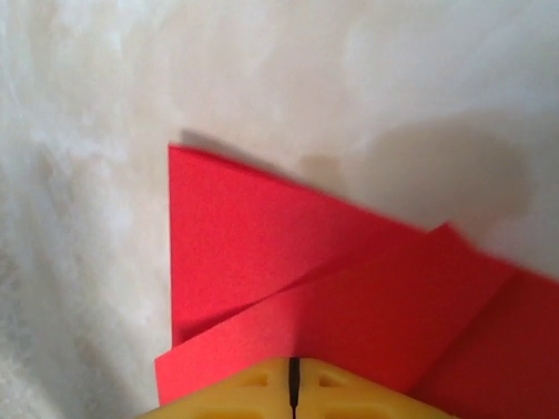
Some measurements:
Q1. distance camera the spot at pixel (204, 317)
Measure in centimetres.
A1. Somewhere near 11.1 cm.

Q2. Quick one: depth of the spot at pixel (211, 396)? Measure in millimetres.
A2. I'd estimate 73 mm.

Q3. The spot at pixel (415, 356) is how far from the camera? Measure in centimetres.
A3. 7.1 cm, roughly.

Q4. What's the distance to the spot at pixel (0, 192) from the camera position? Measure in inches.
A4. I'd estimate 8.5 in.

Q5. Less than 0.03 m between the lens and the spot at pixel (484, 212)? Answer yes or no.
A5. no

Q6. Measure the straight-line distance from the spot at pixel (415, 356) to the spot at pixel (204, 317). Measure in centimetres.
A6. I'd say 5.7 cm.

